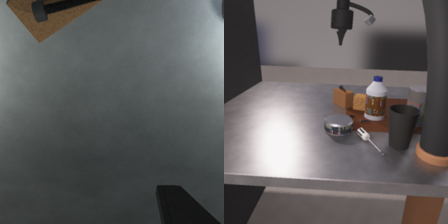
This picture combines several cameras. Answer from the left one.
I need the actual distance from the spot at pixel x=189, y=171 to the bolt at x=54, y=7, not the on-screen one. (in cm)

Roughly 33.0 centimetres.

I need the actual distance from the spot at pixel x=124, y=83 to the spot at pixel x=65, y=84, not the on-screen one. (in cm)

Roughly 6.7 centimetres.

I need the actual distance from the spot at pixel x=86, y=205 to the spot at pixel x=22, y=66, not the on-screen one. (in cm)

Roughly 25.5 centimetres.

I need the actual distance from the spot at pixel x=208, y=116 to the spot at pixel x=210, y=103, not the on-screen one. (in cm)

Roughly 2.1 centimetres.

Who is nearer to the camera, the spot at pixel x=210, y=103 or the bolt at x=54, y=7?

The bolt at x=54, y=7 is in front.

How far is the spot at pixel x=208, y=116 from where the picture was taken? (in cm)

It's roughly 40.2 centimetres from the lens.

